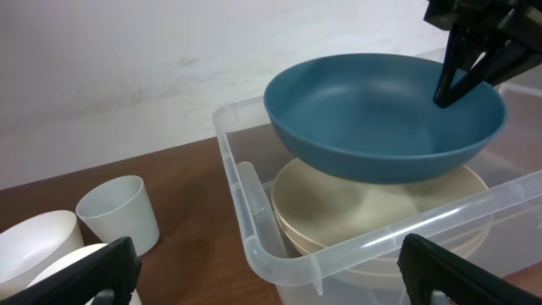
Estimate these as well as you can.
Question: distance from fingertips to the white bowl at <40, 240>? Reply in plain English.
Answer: Measured from the fingertips, the white bowl at <40, 240> is 42.6 cm away.

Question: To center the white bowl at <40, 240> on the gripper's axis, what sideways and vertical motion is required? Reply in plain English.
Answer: In gripper coordinates, pointing the fingers straight at the white bowl at <40, 240> calls for a shift of 31.5 cm left and 19.6 cm down.

